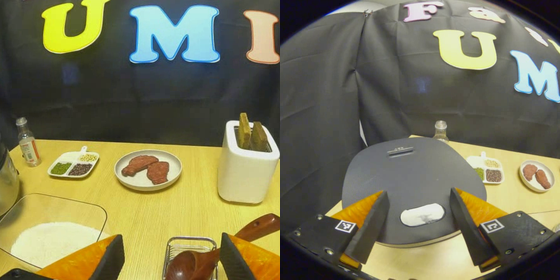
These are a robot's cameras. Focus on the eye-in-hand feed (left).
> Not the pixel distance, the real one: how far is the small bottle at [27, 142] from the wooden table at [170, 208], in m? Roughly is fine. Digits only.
0.54
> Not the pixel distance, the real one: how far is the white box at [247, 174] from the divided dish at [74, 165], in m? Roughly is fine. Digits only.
0.53
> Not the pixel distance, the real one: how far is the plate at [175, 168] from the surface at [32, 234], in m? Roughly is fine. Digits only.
0.45
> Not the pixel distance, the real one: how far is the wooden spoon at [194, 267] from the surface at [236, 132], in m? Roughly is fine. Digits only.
0.39
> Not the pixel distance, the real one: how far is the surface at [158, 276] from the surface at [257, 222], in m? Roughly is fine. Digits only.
0.22
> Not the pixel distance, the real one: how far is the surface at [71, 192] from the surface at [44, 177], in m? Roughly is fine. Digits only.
0.16
